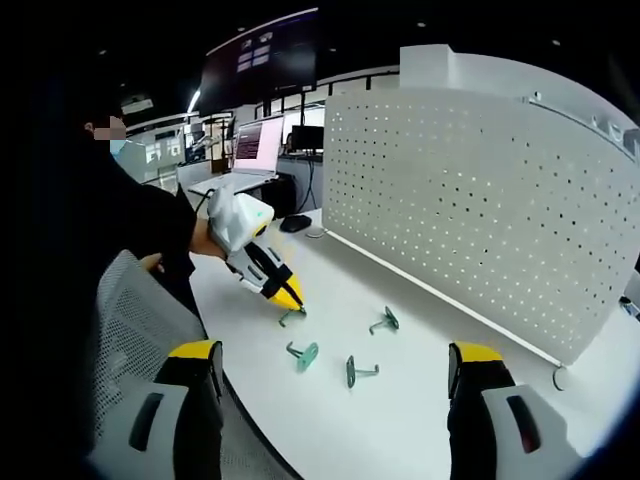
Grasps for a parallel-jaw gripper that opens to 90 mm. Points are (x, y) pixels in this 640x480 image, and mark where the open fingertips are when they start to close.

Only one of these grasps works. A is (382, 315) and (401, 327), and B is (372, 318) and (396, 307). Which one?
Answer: B

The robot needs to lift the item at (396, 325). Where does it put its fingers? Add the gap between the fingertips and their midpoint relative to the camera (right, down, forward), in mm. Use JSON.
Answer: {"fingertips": [[381, 324], [402, 318]], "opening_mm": 38, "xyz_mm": [96, 122, 313]}

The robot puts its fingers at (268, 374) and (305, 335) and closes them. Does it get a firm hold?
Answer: No

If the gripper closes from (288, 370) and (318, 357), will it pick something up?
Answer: No

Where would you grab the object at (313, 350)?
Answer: [[299, 353], [319, 364]]

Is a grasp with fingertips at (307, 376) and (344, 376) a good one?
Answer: No

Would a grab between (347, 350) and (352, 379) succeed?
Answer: No

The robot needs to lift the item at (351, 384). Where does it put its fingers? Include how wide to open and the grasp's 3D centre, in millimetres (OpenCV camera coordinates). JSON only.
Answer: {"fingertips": [[338, 373], [361, 373]], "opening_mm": 29, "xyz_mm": [24, 162, 231]}

